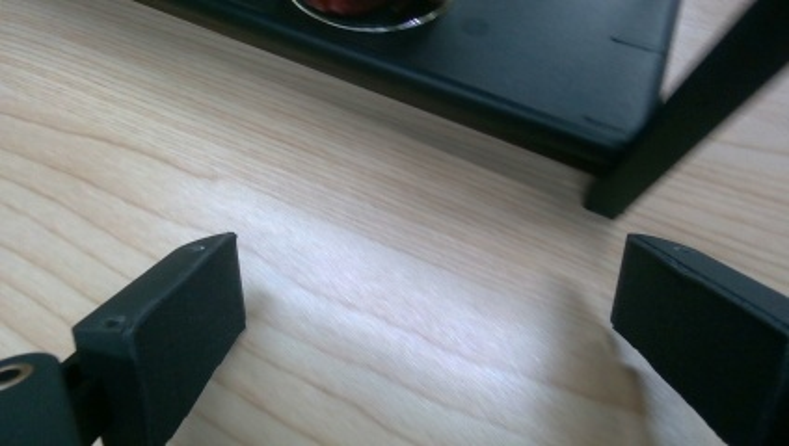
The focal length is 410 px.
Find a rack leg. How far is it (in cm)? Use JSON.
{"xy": [689, 103], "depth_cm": 8.0}
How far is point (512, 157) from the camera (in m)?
0.125
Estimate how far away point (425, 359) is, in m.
0.095
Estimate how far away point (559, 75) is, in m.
0.124
